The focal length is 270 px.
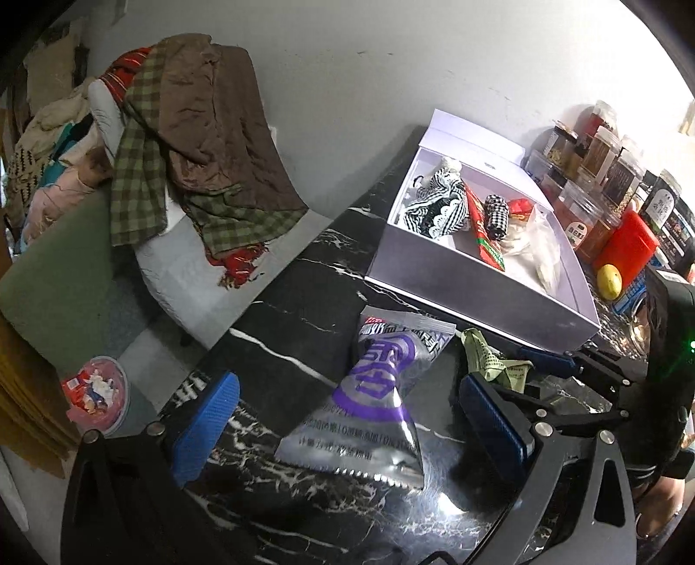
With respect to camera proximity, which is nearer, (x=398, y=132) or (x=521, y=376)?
(x=521, y=376)

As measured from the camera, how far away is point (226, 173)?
56.2cm

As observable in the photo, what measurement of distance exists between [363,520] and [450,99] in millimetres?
683

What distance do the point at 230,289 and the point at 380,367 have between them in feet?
1.577

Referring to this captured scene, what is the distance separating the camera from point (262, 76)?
1.829 ft

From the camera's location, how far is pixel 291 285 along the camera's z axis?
203 millimetres

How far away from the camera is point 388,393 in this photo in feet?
0.353

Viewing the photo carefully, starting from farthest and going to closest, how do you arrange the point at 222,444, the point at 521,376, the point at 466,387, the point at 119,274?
the point at 119,274 > the point at 521,376 > the point at 222,444 > the point at 466,387

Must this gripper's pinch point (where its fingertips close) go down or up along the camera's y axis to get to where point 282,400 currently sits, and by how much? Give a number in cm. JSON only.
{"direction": "down", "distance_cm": 2.8}

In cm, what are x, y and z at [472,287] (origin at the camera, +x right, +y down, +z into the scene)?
(9.5, -0.5, 18.6)

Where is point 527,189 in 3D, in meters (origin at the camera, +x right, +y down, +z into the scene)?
(0.278, -0.161, 0.317)

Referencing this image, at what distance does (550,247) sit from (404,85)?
0.498 meters

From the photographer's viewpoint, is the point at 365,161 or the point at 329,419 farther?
the point at 365,161

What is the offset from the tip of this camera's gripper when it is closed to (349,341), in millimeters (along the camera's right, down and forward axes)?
(2, -2, 50)

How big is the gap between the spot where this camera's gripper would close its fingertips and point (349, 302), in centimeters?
7.7

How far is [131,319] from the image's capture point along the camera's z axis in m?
0.700

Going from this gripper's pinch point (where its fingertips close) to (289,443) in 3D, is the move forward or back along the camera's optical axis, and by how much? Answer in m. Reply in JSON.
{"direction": "back", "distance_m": 0.024}

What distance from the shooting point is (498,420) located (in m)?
0.072

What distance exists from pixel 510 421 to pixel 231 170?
0.704 m

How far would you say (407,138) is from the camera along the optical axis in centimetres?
55.5

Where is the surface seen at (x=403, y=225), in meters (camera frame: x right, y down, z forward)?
(0.055, -0.066, 0.248)

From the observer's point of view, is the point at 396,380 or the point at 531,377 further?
the point at 531,377

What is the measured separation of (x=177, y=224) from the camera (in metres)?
0.522

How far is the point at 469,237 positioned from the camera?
0.277 metres

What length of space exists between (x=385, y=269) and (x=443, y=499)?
0.558ft

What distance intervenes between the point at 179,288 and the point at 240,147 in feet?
1.283

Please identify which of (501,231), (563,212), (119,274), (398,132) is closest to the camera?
(501,231)
